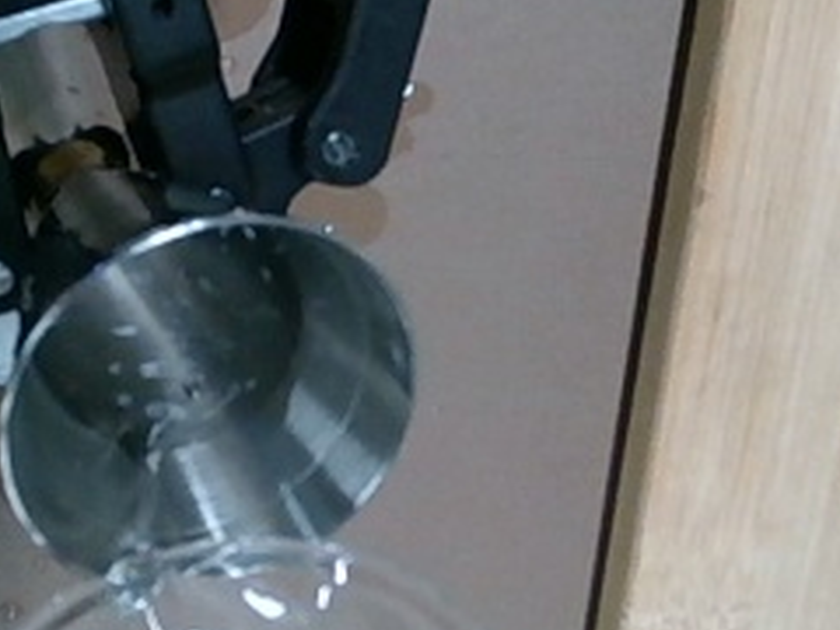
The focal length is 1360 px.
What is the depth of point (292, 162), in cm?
18.3
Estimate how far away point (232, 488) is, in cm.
16.4
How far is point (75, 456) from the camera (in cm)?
15.7
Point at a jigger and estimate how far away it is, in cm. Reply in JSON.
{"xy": [211, 383], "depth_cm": 16.1}
